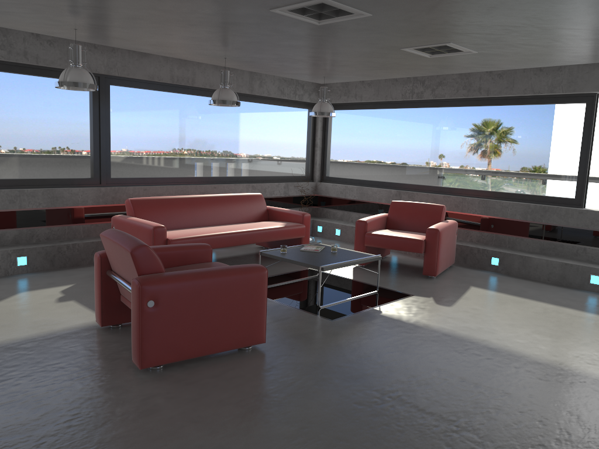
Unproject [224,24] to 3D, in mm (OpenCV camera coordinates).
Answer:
(-655, -1753, 4552)

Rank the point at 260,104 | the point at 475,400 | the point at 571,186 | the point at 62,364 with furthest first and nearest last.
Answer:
1. the point at 260,104
2. the point at 571,186
3. the point at 62,364
4. the point at 475,400

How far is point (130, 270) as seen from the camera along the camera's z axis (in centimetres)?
380

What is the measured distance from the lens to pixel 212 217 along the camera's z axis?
728cm

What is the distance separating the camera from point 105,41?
5530 mm

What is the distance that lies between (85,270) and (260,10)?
3.98 meters

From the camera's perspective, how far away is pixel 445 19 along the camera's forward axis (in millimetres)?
4044

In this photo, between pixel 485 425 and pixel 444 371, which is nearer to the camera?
pixel 485 425

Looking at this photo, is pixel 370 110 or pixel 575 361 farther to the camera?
pixel 370 110

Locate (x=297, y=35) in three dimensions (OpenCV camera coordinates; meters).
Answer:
(-0.02, -1.77, 4.88)

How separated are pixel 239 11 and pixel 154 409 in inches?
117

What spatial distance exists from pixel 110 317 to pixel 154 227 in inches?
64.0

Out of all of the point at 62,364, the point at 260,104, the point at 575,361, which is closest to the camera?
the point at 62,364

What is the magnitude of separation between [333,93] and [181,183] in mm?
3425

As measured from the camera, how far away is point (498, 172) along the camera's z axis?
771cm

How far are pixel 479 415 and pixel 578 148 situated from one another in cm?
504

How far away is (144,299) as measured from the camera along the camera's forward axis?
11.5ft

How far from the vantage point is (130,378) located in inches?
139

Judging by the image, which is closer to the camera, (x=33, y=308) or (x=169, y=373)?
(x=169, y=373)

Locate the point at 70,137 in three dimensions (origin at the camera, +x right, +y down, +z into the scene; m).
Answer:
(-2.99, -1.13, 6.76)

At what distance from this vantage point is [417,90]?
8330 millimetres

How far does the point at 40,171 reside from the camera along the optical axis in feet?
21.5

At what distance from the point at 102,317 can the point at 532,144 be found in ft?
20.0
